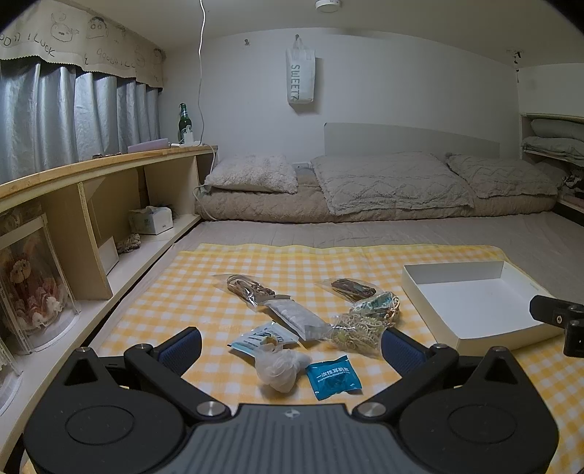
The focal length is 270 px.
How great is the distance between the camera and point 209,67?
1.107 metres

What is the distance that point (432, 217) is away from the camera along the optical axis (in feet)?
3.441

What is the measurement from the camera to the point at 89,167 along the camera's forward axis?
1.295ft

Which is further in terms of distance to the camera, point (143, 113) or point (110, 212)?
point (143, 113)

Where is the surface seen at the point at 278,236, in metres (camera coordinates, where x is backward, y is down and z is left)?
(-0.911, -0.100, 0.044)

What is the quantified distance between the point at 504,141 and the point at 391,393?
1.981 metres

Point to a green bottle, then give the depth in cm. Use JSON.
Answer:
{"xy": [184, 122], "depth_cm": 117.3}

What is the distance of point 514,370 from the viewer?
0.063 m

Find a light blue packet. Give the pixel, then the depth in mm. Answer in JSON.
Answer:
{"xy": [265, 339], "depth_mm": 388}

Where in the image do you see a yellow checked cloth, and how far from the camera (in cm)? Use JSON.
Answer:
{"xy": [204, 292], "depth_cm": 56.9}

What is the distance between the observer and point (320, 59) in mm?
1104

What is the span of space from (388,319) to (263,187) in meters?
0.796

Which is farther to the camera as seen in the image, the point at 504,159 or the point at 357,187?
the point at 504,159

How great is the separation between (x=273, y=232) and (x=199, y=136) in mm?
787

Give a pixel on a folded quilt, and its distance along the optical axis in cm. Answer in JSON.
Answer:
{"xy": [383, 182], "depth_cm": 107.2}

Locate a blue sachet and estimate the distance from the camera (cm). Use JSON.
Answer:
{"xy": [334, 377], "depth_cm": 32.6}

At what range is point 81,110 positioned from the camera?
0.627m

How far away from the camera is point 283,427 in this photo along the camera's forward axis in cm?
5.4

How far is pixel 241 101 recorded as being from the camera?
120.5cm

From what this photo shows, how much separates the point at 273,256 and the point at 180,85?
116.4 centimetres

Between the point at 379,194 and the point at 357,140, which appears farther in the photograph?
the point at 357,140

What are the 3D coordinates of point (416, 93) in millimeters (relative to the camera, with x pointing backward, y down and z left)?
(-1163, -950, -685)

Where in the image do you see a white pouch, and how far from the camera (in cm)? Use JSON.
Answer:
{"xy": [299, 317], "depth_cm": 46.0}
